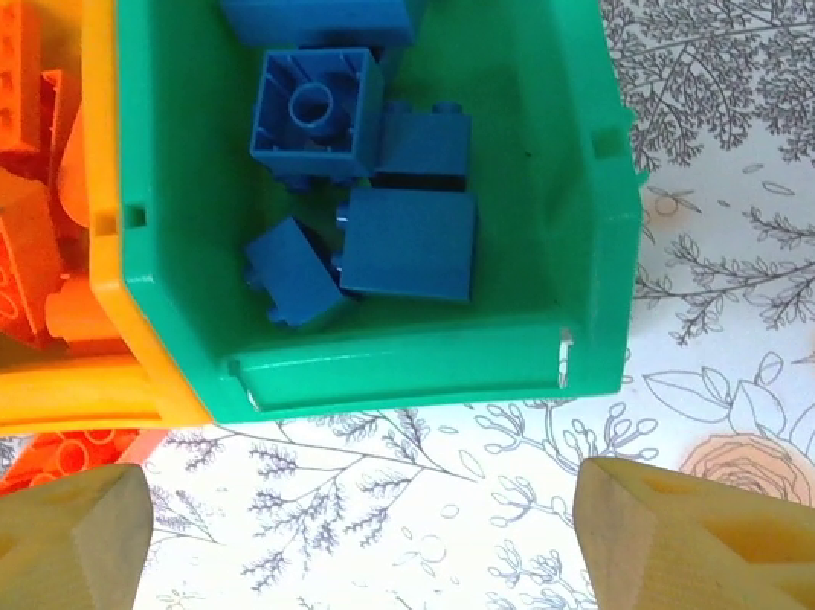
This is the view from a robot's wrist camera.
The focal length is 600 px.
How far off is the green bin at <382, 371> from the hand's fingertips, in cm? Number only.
7.3

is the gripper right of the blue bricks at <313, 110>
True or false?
true

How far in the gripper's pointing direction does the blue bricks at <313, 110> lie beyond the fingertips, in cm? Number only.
10.6

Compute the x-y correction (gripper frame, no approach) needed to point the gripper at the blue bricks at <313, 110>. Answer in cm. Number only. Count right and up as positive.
-1.3, 3.8

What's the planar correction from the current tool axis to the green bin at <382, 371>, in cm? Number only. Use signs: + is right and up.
0.7, -2.6

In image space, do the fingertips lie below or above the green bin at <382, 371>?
below

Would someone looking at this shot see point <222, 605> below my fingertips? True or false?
true

